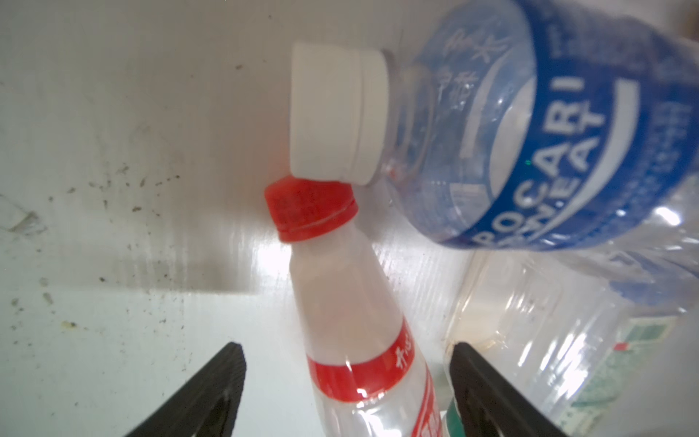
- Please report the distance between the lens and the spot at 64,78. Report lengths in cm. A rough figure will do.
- 7 cm
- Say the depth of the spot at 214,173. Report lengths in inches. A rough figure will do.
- 4 in
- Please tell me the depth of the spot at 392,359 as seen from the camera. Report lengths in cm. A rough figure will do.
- 9 cm
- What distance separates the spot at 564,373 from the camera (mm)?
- 96 mm
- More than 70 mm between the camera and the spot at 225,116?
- Yes
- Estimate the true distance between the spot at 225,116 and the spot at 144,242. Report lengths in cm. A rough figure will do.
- 6 cm
